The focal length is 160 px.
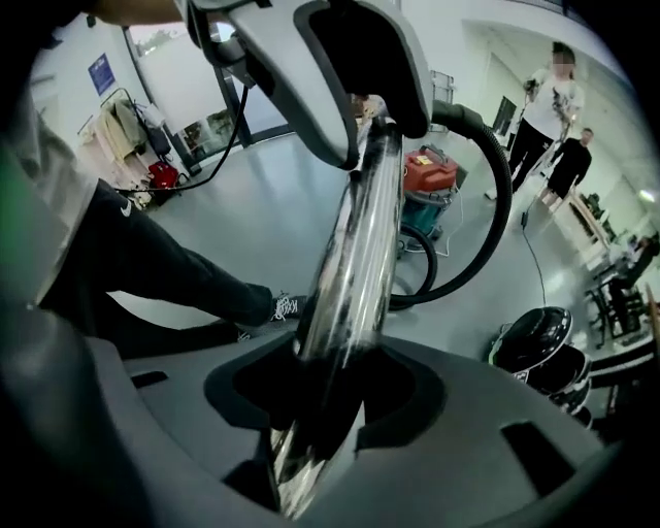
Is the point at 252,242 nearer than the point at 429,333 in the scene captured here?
No

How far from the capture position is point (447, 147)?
173.2 cm

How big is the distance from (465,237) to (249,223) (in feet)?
4.87

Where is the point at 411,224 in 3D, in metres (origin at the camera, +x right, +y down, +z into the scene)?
(0.410, -0.164, 0.673)

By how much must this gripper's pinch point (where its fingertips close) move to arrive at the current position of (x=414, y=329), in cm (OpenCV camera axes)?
(39.8, 25.8, 49.1)

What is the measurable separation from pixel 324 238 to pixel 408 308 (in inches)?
22.77

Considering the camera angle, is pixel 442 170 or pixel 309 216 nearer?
pixel 442 170

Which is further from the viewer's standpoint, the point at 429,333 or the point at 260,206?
the point at 260,206

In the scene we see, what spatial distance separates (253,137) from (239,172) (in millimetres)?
895

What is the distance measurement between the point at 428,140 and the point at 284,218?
2.61 metres

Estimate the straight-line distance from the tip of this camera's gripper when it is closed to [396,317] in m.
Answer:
0.66

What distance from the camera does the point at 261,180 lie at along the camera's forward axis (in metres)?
1.33

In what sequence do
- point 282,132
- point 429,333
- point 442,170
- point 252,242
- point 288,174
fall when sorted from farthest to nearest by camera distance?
point 282,132 > point 288,174 > point 252,242 > point 429,333 > point 442,170

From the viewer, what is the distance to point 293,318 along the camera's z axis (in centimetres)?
64.1

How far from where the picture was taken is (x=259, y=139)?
190.6 cm

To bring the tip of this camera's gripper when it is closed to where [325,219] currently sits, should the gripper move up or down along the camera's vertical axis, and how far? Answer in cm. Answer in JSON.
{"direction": "up", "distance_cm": 30.9}

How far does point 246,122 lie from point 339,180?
5.904 feet

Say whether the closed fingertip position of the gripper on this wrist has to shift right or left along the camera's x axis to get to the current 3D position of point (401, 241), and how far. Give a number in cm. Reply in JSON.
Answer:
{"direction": "right", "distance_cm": 38.0}

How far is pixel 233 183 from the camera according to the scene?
1395 millimetres

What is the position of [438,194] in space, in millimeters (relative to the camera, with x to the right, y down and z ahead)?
(453, -257, 515)

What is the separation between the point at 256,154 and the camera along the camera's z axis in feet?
5.76

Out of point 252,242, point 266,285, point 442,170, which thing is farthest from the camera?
point 252,242

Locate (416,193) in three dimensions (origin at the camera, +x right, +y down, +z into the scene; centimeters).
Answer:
(35.7, -25.8, 53.6)

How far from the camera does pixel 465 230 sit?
0.85 meters

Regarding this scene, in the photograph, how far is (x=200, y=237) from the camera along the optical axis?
101.7 centimetres

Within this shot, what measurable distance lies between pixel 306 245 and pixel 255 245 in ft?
1.08

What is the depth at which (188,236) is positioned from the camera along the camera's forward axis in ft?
3.42
